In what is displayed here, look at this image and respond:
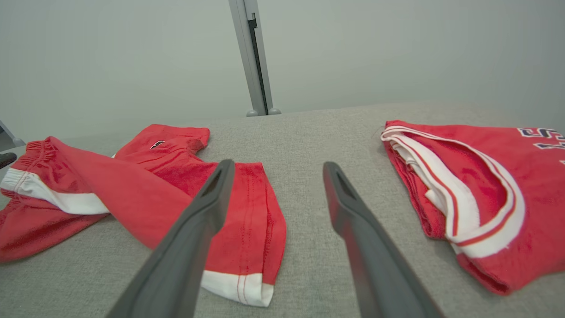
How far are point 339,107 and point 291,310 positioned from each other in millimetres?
613

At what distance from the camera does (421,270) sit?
0.531 ft

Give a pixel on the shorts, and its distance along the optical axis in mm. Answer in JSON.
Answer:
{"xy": [139, 189], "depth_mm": 204}

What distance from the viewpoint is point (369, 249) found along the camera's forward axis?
0.223ft

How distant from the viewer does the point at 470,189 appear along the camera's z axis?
0.181 metres

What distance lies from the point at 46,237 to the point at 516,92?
3.311 ft

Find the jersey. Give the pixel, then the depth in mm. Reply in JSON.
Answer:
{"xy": [494, 175], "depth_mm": 188}

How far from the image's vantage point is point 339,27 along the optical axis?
0.556 meters

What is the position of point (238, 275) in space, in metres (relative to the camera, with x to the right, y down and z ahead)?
(-0.031, 0.081, 0.158)

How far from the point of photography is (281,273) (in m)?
0.170

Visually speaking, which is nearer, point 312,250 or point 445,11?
point 312,250

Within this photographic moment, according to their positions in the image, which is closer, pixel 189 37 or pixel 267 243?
pixel 267 243

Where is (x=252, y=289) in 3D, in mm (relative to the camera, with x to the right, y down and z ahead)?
(-20, 86, 150)

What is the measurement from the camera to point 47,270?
0.194m

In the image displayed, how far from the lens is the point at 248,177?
0.239 metres

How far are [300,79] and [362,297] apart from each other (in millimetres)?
636

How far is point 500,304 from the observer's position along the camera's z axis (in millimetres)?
139

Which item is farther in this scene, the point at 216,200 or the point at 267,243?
the point at 267,243

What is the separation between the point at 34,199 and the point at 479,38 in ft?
2.857
